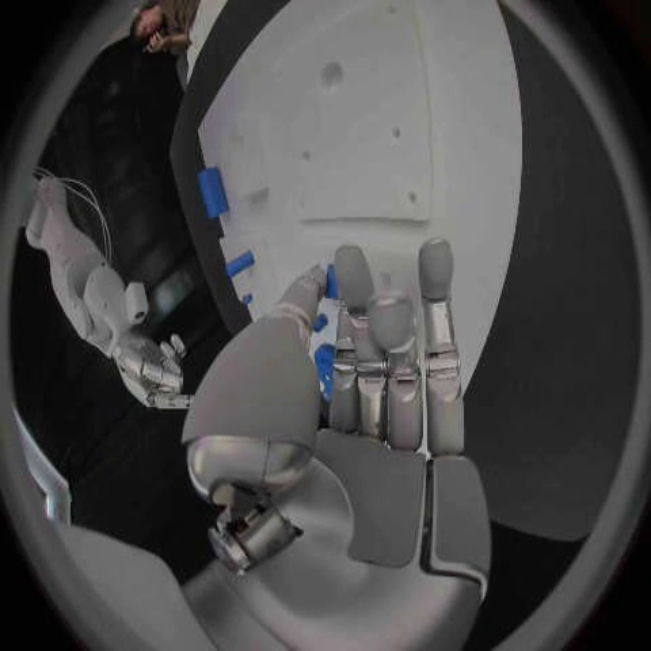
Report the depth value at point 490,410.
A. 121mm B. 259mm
A
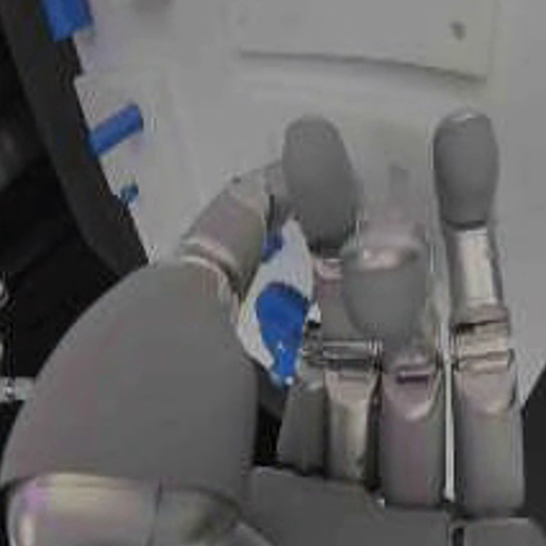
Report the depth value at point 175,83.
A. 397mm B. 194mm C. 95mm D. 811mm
B
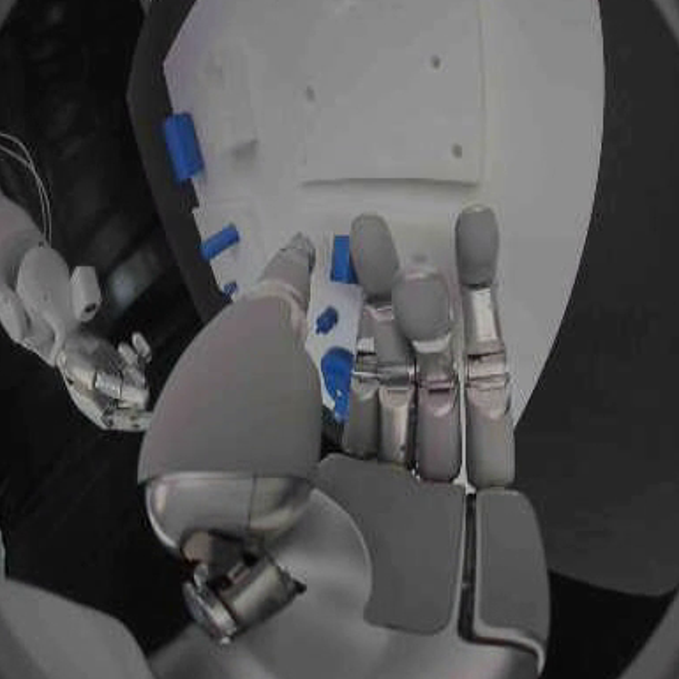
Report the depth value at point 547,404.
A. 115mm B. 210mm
A
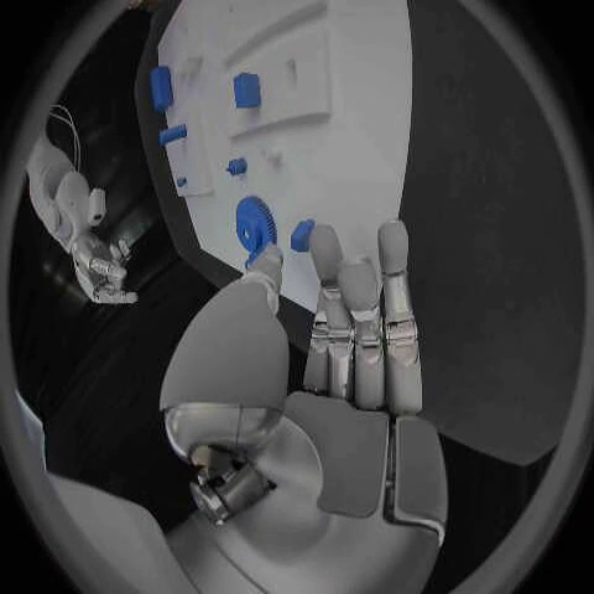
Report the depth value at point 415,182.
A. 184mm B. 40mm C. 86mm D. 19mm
C
